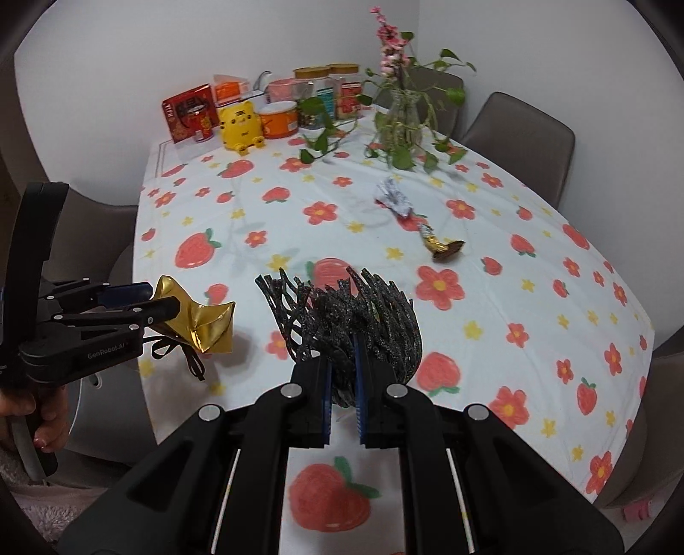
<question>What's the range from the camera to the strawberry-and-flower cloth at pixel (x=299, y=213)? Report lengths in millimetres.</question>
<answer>Somewhere near 411 mm.</answer>
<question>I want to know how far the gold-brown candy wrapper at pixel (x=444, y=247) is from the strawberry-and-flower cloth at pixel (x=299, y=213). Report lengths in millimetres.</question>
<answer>About 229 mm, straight-line.</answer>
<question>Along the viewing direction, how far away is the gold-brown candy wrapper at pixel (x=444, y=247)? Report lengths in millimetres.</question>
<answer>I'd say 329 mm.</answer>
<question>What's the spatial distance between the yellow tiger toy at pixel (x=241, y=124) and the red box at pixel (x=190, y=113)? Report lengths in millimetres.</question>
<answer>244 mm or so.</answer>
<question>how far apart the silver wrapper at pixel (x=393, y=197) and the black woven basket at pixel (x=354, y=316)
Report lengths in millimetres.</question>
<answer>Estimated: 305 mm.</answer>
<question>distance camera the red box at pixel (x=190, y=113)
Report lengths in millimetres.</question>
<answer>582 mm, roughly.</answer>
